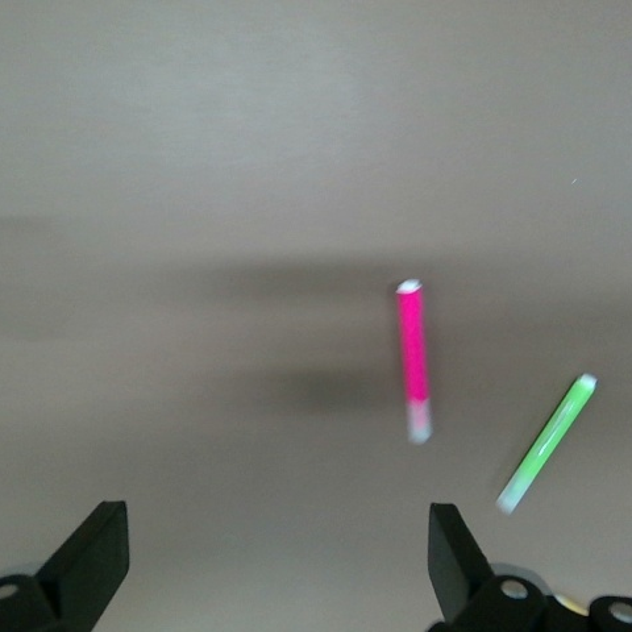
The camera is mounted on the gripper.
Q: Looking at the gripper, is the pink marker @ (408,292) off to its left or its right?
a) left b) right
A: b) right
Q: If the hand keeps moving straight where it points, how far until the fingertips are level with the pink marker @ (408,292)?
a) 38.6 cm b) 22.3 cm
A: b) 22.3 cm
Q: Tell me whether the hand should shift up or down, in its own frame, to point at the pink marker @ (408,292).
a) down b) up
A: b) up
